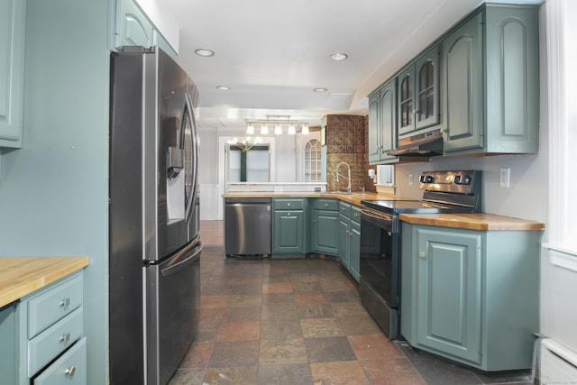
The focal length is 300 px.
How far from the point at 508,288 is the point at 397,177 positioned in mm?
1970

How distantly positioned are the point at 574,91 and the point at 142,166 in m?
2.19

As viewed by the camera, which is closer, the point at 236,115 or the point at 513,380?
the point at 513,380

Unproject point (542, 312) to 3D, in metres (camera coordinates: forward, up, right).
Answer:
(1.64, -0.66, 1.40)

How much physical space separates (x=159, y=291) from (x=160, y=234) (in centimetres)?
27

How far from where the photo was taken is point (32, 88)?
130 cm

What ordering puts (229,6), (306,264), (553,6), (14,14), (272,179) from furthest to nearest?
(272,179) > (306,264) > (229,6) > (553,6) > (14,14)

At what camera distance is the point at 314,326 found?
224 cm

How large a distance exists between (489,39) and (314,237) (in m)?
2.93

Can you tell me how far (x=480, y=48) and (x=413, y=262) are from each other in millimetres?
1319

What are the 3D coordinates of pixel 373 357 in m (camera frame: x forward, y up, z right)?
(1.85, -1.03, 0.53)

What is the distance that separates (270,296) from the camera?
2.82 m

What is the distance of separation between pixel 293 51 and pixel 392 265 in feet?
6.67

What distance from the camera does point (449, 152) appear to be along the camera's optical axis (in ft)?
6.61

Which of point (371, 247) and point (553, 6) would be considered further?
point (371, 247)

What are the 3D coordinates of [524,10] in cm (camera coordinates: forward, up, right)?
(169, 103, 133)

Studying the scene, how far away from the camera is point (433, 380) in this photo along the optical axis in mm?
1647

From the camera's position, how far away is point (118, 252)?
137 centimetres

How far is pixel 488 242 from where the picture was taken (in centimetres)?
162

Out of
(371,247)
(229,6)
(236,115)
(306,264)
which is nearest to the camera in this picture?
(229,6)

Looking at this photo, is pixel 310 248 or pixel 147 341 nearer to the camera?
pixel 147 341

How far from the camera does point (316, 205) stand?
4.04m

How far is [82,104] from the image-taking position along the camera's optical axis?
1.32 meters
